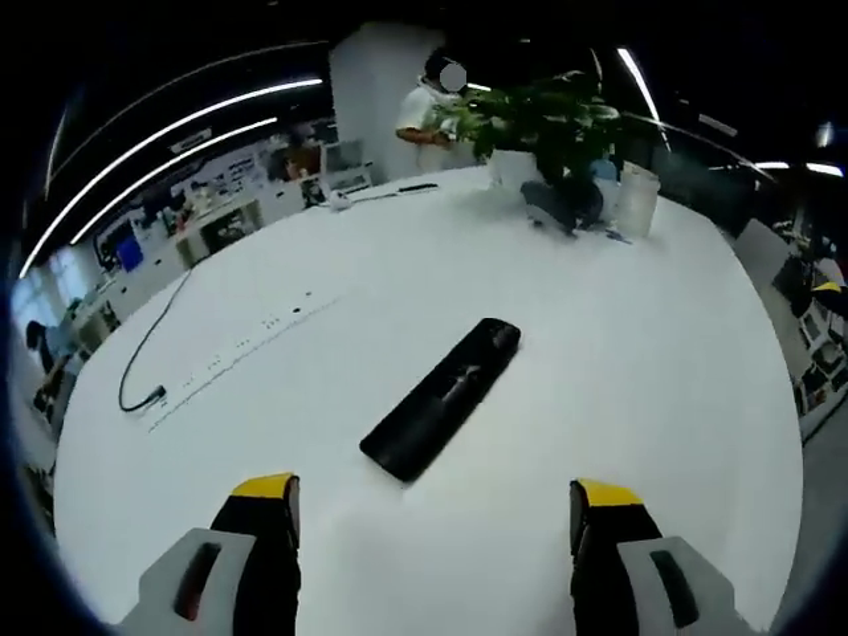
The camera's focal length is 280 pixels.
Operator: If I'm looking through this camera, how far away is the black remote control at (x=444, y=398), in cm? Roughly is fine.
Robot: Estimated at 18 cm.
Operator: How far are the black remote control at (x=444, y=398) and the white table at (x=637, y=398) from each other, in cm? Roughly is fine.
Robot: Looks like 16 cm.
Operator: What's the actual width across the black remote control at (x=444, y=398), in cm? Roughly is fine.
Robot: Maybe 4 cm.
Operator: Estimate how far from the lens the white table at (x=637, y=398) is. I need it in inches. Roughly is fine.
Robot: 7 in or so.
